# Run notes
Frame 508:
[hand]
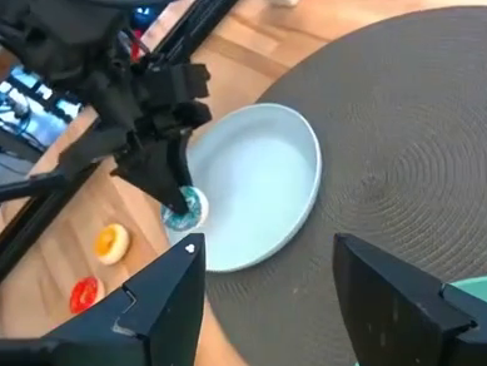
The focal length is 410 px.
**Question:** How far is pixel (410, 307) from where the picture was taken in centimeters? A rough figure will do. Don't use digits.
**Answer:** Seven centimetres.

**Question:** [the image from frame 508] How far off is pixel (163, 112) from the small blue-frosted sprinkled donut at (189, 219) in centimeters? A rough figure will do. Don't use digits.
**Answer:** Eleven centimetres.

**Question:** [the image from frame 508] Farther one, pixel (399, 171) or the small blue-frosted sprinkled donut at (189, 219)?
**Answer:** The small blue-frosted sprinkled donut at (189, 219).

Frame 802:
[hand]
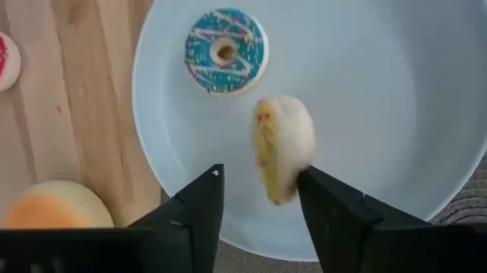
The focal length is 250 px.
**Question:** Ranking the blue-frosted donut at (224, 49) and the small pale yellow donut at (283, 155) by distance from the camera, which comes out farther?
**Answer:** The blue-frosted donut.

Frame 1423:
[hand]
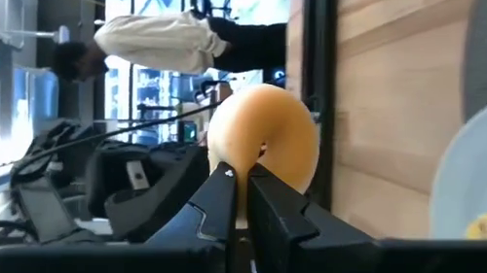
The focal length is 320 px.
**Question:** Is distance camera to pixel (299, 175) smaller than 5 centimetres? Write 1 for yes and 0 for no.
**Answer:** 0

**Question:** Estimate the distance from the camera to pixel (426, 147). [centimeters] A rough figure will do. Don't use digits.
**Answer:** Twenty-nine centimetres.

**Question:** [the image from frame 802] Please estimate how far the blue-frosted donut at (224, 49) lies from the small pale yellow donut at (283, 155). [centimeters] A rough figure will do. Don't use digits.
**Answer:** Seven centimetres.

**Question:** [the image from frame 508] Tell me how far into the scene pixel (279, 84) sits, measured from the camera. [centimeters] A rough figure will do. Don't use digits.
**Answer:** Forty-seven centimetres.

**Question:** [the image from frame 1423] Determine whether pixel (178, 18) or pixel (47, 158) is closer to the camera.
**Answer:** Pixel (47, 158).

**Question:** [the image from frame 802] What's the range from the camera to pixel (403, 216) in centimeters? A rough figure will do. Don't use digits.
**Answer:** Six centimetres.

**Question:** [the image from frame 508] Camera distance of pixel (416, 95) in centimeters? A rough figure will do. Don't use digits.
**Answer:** Thirty-six centimetres.

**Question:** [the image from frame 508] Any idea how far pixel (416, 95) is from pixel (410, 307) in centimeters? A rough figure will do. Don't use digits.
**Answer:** Thirty-three centimetres.

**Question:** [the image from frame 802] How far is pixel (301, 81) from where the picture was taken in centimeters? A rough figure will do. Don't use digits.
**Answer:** Fourteen centimetres.

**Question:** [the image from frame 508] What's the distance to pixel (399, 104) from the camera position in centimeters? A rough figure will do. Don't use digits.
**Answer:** Thirty-seven centimetres.

